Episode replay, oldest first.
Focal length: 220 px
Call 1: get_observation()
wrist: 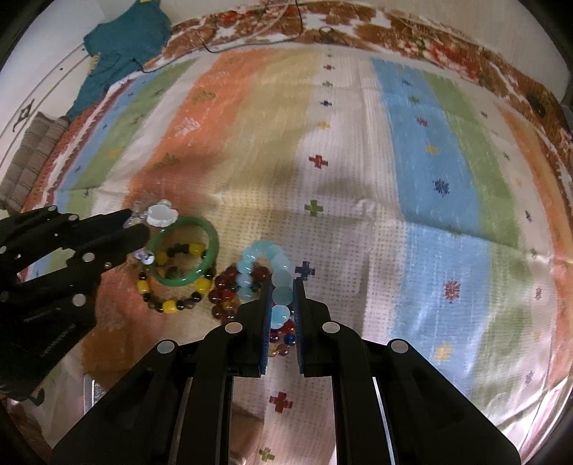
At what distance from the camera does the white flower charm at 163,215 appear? 12.8 cm.
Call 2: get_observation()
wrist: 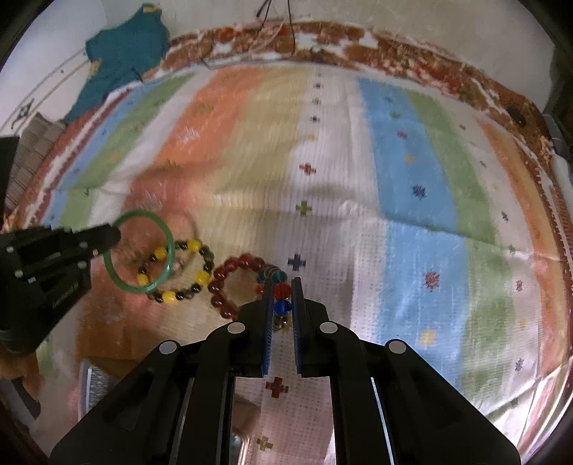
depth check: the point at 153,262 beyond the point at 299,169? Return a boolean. False
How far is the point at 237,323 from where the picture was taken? 7.9 cm.
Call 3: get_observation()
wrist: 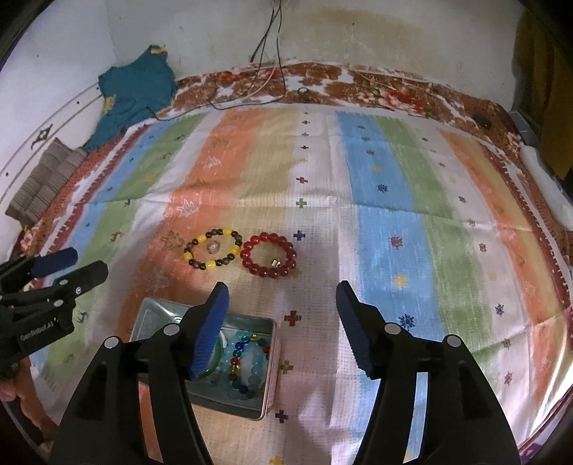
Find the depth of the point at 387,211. 31.4 cm.
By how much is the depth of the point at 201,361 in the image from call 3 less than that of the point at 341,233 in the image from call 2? 14.0 cm.
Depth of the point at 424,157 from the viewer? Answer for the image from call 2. 26.4 cm.
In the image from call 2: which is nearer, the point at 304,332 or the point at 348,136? The point at 304,332.
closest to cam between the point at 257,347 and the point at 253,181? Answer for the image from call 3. The point at 257,347.
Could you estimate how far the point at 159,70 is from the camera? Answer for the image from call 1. 38.5 cm.
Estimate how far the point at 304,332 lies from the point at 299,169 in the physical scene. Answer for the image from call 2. 20.2 cm.
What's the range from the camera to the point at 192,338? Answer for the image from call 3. 7.0 cm.
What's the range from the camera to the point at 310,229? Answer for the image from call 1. 18.8 cm.
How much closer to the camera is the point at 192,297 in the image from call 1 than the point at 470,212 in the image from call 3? 14.2 cm.
